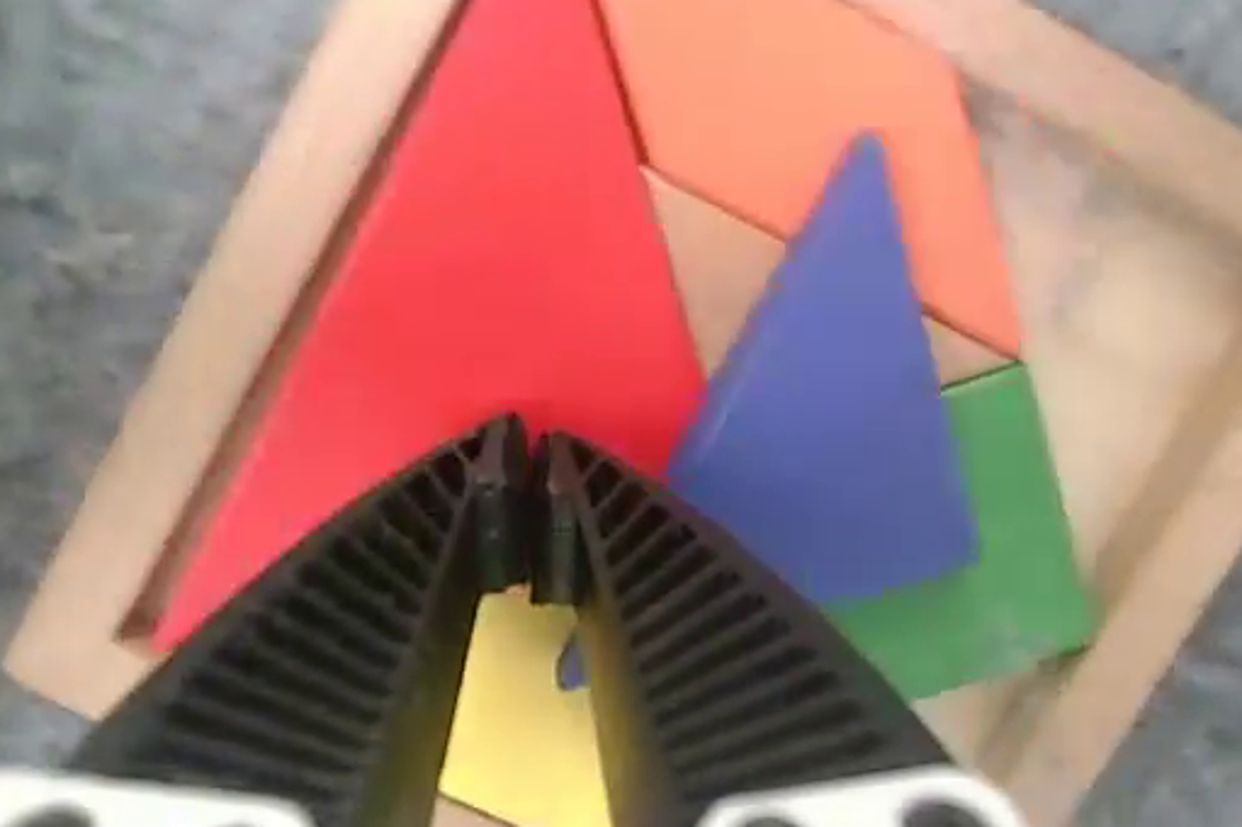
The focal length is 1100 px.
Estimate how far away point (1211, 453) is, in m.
0.133
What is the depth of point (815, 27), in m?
0.123
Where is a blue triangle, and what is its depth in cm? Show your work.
Position in the image: (820, 451)
Edge pixels: (700, 409), (929, 352)
Size in pixels = sqrt((929 - 700)^2 + (409 - 352)^2) = 236 px
True size ≈ 2.7 cm
Depth = focal length * true size / size in pixels = 1100 * 2.7 / 236 = 12.6 cm
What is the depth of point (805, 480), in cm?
12.6
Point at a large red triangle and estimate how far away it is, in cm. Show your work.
Position in the image: (501, 283)
Edge pixels: (347, 256), (684, 424)
Size in pixels = sqrt((684 - 347)^2 + (424 - 256)^2) = 377 px
True size ≈ 4.3 cm
Depth = focal length * true size / size in pixels = 1100 * 4.3 / 377 = 12.5 cm
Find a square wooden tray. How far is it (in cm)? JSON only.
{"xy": [1192, 276], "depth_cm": 13.7}
